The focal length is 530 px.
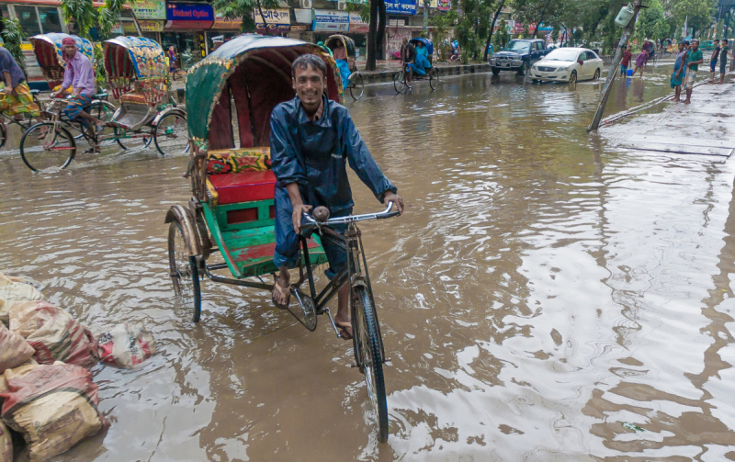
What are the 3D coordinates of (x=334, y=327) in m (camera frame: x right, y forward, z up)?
(-0.18, 2.90, -0.53)

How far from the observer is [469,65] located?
29859 millimetres

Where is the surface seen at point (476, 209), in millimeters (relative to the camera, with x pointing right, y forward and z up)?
(1214, 5867, 236)

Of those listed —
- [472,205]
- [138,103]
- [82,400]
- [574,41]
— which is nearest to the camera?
[82,400]

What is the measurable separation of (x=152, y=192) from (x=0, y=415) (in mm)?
4703

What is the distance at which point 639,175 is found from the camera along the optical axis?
6.92m

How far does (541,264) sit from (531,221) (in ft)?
3.65

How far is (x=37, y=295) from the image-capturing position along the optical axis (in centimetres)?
331

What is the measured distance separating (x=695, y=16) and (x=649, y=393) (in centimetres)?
7514

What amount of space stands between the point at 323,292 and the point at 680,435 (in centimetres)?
190

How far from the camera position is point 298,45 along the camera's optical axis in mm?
3477

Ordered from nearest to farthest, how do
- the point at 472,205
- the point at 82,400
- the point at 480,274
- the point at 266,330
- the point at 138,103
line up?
1. the point at 82,400
2. the point at 266,330
3. the point at 480,274
4. the point at 472,205
5. the point at 138,103

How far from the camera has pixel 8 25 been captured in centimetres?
1573

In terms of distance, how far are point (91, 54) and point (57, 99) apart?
9.59 feet

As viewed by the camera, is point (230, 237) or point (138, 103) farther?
point (138, 103)

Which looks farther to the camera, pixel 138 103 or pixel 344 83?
pixel 344 83

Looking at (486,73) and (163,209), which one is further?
(486,73)

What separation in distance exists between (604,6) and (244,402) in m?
45.8

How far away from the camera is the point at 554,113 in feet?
42.3

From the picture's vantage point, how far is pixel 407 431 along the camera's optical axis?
2.55 meters

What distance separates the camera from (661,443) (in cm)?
243

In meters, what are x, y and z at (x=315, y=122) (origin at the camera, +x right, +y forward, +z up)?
(-0.28, 2.82, 0.58)

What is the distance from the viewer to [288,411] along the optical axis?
8.95ft
